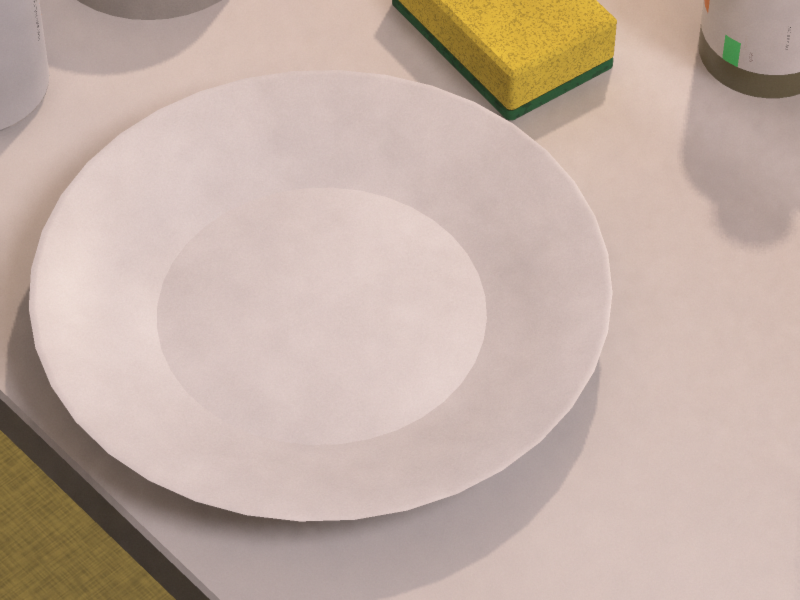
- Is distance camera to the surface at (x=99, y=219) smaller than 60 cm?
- no
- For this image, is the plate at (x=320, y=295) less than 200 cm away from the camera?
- yes
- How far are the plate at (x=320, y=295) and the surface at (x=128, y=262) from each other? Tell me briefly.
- Straight line: 8.1 cm.
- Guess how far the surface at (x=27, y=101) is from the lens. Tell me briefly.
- 120.9 cm.
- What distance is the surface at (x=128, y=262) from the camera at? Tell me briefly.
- Roughly 115.6 cm.
